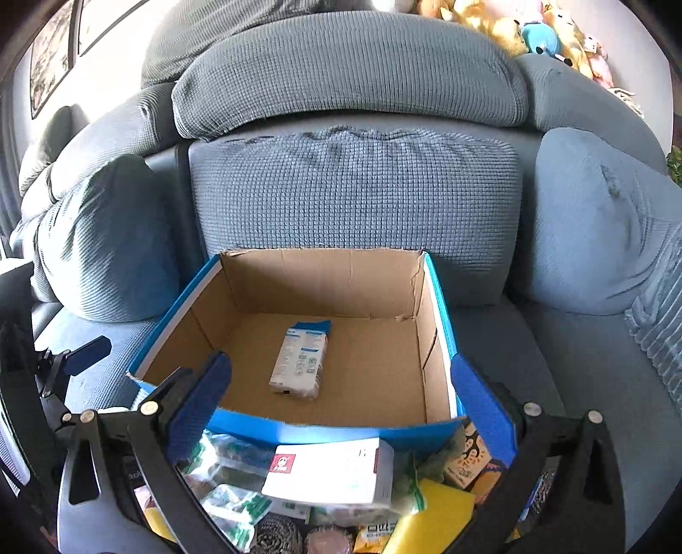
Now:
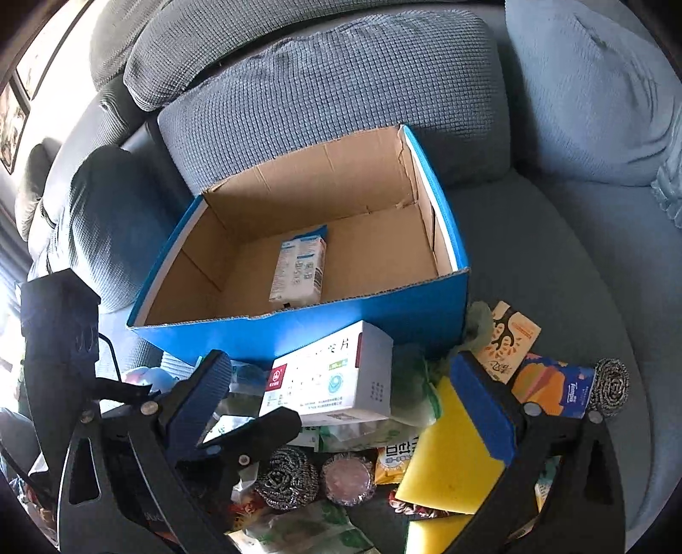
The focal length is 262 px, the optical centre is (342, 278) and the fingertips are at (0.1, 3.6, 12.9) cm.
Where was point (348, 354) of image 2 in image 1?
[364, 461]
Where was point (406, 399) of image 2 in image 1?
[396, 494]
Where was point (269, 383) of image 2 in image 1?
[274, 466]
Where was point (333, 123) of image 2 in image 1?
[365, 234]
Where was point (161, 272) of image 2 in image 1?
[167, 329]
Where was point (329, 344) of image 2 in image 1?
[344, 450]
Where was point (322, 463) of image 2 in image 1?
[307, 531]
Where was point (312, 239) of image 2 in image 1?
[317, 334]
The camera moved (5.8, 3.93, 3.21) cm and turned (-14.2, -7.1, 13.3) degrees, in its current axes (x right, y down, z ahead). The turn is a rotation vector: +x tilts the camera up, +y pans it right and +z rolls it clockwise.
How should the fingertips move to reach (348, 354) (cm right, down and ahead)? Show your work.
In image 1: (364, 461)
Lens distortion: too large to triangulate
Depth by eye ≈ 14.2 cm
Right of the camera ≈ 0.3 cm
Down from the camera ≈ 4.3 cm
From the fingertips = (right, down, depth) − fingertips = (0.3, 4.3, 14.2) − (0.1, 3.6, 12.9) = (0.2, 0.7, 1.3) cm
Between the fingers? maybe
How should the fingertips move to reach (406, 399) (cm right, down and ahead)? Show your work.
In image 1: (396, 494)
Lens distortion: too large to triangulate
Depth by eye ≈ 14.6 cm
Right of the camera ≈ 3.9 cm
Down from the camera ≈ 7.5 cm
From the fingertips = (right, down, depth) − fingertips = (3.9, 7.5, 14.6) − (0.1, 3.6, 12.9) = (3.8, 3.9, 1.7) cm
Between the fingers? no
